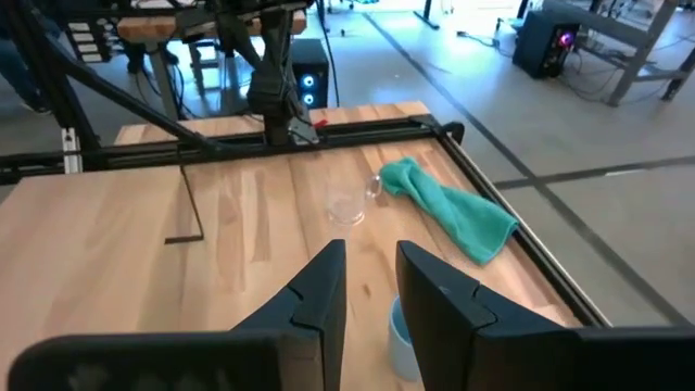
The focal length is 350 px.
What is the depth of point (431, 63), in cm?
338.9
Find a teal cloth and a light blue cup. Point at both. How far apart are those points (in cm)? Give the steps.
Teal cloth: at (479, 224), depth ~ 60.8 cm
Light blue cup: at (402, 353), depth ~ 37.5 cm
Offset across the image ~ 20.7 cm
Depth offset = 60.8 - 37.5 = 23.3 cm
Distance = sqrt(offset across the image**2 + depth offset**2) = sqrt(20.7**2 + 23.3**2) = 31.2 cm
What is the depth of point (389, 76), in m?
3.133
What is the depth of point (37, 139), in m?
2.237
